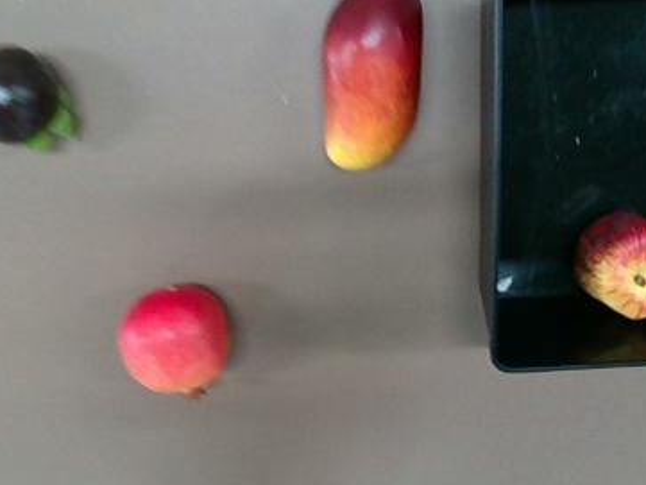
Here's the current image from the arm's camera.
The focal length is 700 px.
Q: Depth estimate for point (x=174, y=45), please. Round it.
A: about 48 cm
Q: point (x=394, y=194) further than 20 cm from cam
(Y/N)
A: Y
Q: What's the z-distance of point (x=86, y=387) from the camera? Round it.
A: about 56 cm
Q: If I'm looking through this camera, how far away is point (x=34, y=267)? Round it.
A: about 53 cm
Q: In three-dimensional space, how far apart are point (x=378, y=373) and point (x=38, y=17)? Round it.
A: about 35 cm
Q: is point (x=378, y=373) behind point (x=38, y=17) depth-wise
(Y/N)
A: Y
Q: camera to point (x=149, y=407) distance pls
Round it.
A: about 57 cm
